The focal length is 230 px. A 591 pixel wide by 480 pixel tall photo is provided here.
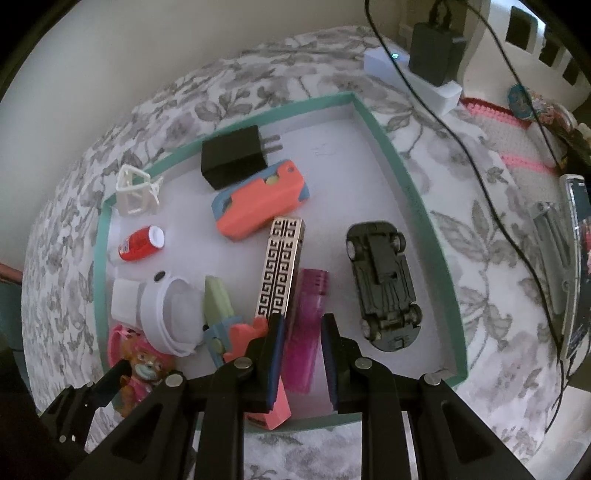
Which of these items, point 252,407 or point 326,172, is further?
point 326,172

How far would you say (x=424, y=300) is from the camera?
0.437 feet

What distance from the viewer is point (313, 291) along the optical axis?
133 millimetres

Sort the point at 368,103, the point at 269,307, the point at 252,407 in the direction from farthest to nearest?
the point at 368,103, the point at 269,307, the point at 252,407

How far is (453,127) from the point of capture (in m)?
0.16

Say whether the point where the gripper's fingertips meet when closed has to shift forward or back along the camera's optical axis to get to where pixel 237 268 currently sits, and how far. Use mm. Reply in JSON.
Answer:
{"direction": "forward", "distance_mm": 34}

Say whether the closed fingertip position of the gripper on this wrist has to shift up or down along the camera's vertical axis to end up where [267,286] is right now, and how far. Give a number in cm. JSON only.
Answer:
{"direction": "up", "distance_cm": 2.0}

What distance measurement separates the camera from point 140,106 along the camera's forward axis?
0.943ft

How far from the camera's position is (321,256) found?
15.4 centimetres

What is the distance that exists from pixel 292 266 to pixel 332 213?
0.05 metres

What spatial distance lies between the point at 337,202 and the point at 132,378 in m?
0.21

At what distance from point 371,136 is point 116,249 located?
0.842ft

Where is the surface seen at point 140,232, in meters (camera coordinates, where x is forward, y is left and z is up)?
(0.168, 0.143, 0.025)

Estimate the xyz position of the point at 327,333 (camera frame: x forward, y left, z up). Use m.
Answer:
(0.096, -0.012, -0.032)

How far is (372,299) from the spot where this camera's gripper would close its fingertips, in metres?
0.04

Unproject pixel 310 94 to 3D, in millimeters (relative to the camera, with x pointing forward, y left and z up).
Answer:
(198, -12, 179)

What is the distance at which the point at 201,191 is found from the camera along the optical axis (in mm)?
188

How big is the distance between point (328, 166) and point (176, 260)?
15.0 centimetres

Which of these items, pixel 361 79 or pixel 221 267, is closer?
pixel 221 267

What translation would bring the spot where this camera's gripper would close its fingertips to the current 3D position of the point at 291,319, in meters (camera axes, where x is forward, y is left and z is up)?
(0.006, 0.006, 0.001)

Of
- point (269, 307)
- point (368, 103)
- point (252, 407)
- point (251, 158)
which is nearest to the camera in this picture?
point (252, 407)

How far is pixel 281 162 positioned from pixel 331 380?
0.472 ft

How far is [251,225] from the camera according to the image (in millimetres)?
152

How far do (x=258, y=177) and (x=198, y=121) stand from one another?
6.20 inches

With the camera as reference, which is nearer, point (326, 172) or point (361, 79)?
point (326, 172)

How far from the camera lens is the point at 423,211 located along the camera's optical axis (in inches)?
4.84

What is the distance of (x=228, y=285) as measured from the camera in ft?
0.53
